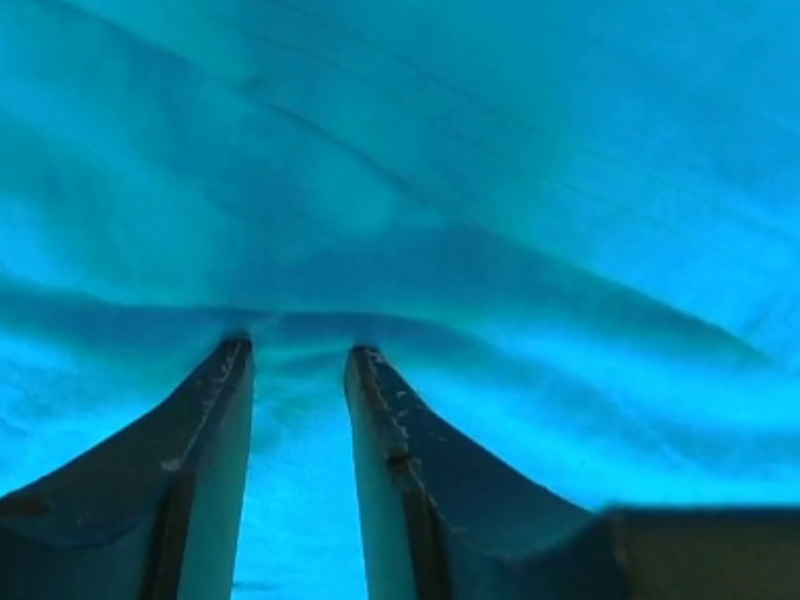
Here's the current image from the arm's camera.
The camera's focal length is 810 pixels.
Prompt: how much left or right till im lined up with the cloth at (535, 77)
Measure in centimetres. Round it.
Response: 4 cm to the right.

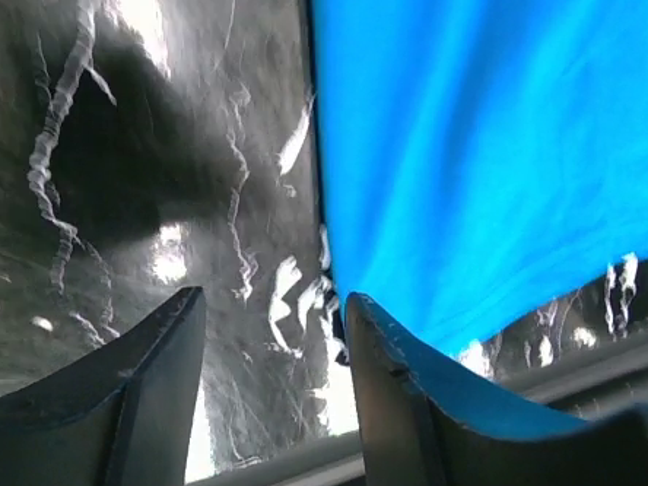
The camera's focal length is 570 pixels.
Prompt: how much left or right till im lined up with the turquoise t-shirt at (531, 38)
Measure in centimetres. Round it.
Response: 8 cm to the right.

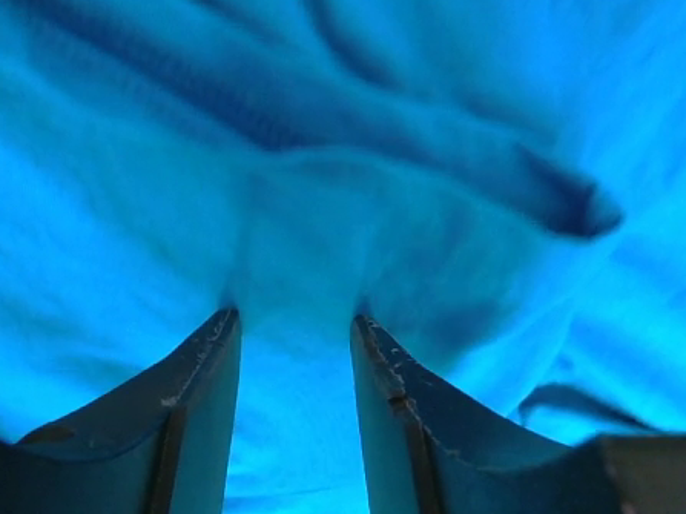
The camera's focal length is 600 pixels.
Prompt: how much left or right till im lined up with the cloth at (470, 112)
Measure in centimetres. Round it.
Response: 4 cm to the right.

